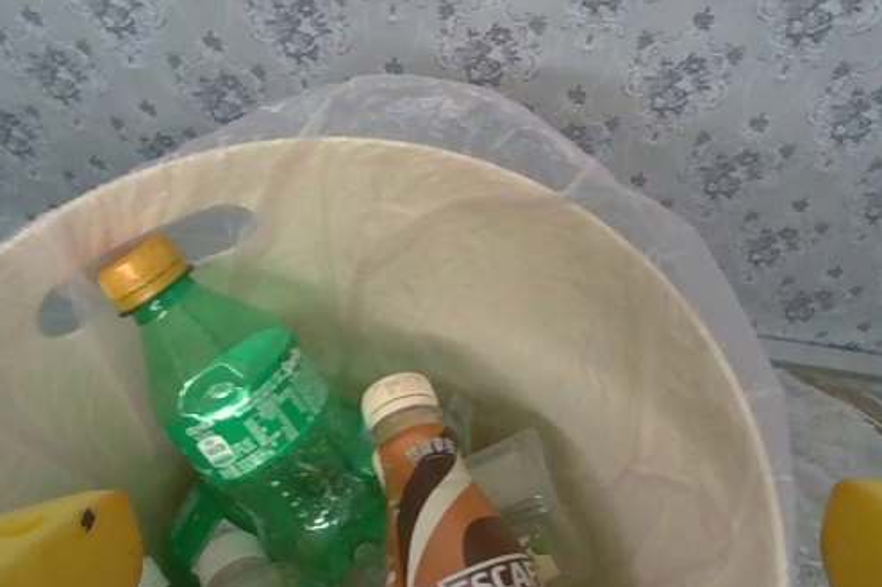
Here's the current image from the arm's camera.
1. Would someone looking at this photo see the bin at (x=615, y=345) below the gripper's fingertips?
No.
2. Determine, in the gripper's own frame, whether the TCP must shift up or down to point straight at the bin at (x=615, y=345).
Down.
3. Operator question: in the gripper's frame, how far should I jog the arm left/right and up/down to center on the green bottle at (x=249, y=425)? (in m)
0.084 meters left, then 0.096 meters down.
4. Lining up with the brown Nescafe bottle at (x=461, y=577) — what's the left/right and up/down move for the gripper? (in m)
0.005 meters left, then 0.128 meters down.
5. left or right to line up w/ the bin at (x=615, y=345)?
Right.
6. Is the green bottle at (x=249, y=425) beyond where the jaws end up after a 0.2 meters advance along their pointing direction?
No.
